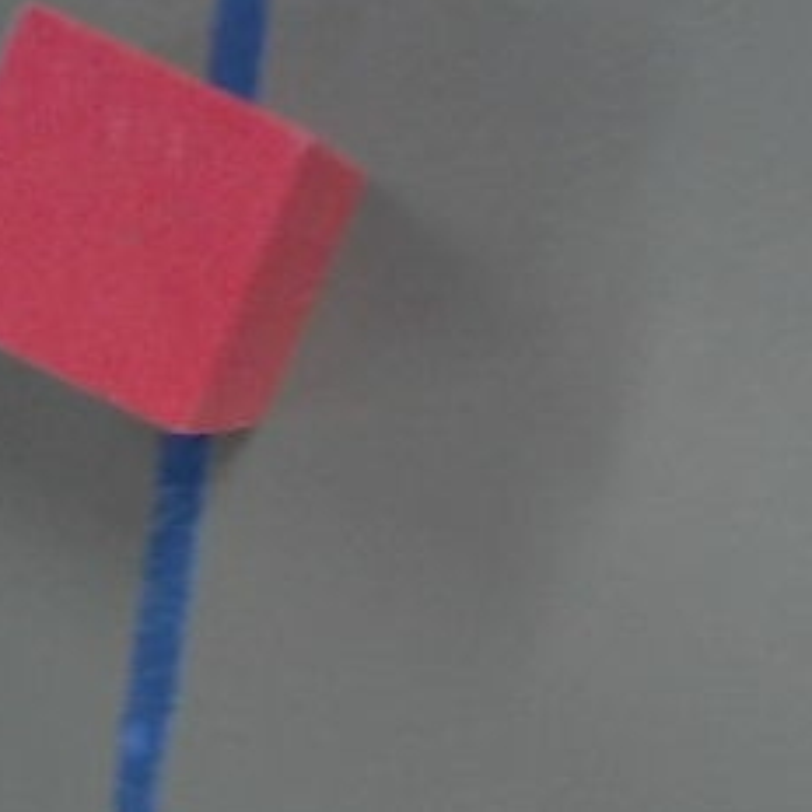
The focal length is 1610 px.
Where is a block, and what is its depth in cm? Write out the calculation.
Pixel: (138, 229)
Edge pixels: (65, 379), (202, 83)
Size in pixels = sqrt((202 - 65)^2 + (379 - 83)^2) = 326 px
True size: about 5.0 cm
Depth = focal length * true size / size in pixels = 1610 * 5.0 / 326 = 24.7 cm
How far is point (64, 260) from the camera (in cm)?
25.0
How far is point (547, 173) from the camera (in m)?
0.289
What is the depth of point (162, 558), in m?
0.307
